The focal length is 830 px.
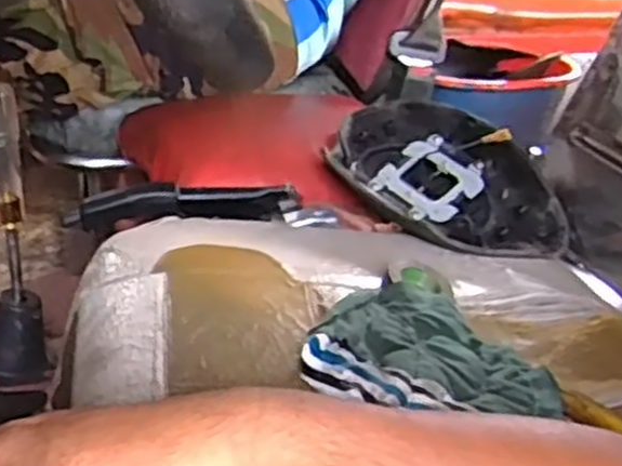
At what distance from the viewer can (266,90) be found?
40.14 inches

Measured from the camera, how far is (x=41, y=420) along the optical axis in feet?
1.065

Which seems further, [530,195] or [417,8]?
[417,8]

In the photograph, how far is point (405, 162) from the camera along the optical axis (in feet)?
2.647

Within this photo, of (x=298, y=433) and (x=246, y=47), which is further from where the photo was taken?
(x=298, y=433)

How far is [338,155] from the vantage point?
2.575 ft

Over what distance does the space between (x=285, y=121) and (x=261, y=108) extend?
0.157ft

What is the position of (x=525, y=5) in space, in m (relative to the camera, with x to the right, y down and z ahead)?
(0.341, -0.365, 1.368)

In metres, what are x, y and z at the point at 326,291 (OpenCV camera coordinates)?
(0.010, 0.042, 0.605)

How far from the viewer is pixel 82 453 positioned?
29.9cm

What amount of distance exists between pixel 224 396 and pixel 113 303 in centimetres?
27.1

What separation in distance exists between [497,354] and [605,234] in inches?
8.49

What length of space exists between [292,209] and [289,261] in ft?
0.441

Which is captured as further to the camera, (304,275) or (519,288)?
(519,288)

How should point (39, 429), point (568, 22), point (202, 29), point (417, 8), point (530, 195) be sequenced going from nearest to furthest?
point (202, 29), point (39, 429), point (530, 195), point (417, 8), point (568, 22)

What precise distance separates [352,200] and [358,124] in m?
0.096

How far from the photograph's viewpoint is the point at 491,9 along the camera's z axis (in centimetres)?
136.4

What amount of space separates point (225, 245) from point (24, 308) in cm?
32.4

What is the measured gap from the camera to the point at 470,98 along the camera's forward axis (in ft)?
3.525

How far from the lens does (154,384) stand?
49.3 cm

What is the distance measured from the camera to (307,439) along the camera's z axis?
0.318 meters

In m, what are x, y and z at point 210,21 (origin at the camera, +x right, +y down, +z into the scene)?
(-0.031, -0.065, 0.251)

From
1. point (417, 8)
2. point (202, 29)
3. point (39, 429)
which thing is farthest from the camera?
point (417, 8)
